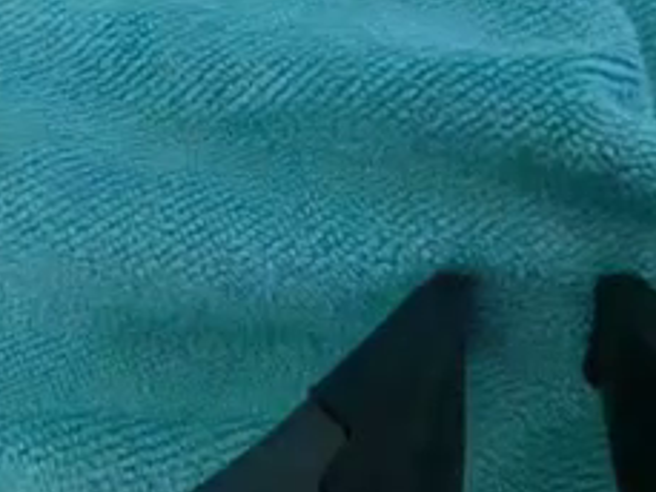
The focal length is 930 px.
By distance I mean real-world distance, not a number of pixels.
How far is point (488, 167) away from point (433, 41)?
0.054 ft

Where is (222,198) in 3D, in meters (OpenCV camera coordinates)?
(-0.012, -0.006, 0.115)

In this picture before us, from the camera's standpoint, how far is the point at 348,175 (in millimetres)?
112

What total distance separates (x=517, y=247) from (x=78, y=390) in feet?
0.189

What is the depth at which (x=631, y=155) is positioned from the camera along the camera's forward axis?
0.103m

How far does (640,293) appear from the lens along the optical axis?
0.314 ft

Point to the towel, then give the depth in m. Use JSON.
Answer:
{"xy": [517, 253], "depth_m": 0.110}

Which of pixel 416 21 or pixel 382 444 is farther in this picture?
pixel 416 21

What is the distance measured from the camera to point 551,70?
104 mm

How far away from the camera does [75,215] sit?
117mm

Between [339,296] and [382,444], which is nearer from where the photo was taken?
[382,444]

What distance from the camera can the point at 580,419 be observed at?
4.48 inches

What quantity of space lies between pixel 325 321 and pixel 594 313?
0.107ft

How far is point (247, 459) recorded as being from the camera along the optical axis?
66mm

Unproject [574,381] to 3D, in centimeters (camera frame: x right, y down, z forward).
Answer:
(3.1, 1.7, 11.3)

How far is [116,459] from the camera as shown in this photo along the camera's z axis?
0.121 metres

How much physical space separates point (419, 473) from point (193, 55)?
2.63 inches
